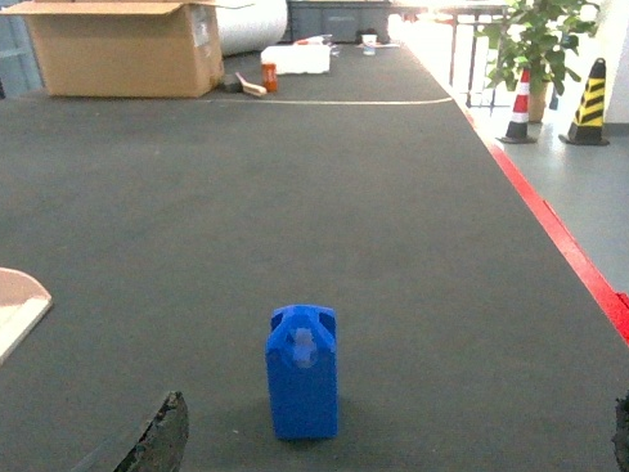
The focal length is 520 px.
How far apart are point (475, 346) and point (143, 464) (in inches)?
16.25

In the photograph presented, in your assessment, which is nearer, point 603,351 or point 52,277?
point 603,351

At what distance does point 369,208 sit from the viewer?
76.3cm

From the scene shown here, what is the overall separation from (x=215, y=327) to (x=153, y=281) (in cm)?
12.7

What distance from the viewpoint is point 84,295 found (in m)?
0.56

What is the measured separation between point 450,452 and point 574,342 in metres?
0.19

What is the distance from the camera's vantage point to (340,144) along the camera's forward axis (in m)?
1.06

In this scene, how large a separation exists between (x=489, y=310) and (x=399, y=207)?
29.0 cm

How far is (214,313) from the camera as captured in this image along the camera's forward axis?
1.699ft

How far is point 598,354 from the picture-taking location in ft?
1.42

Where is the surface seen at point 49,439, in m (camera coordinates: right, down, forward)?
(-0.190, 0.147, 0.372)

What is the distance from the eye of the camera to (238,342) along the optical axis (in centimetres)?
46.9

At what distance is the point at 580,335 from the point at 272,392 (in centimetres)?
30.3

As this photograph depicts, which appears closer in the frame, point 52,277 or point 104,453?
point 104,453

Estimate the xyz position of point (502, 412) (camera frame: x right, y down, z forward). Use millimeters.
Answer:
(142, 134, 374)

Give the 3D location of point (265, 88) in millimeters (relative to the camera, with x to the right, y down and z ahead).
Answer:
(-144, -443, 1588)

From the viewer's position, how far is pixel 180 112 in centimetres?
134.4

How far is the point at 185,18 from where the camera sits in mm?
1435

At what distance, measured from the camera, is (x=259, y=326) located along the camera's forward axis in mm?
492

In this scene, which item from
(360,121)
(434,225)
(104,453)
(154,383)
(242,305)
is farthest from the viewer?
(360,121)

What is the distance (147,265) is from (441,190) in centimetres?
46.4

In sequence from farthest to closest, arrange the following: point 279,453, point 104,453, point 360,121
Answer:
point 360,121 → point 279,453 → point 104,453

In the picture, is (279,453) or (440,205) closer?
(279,453)
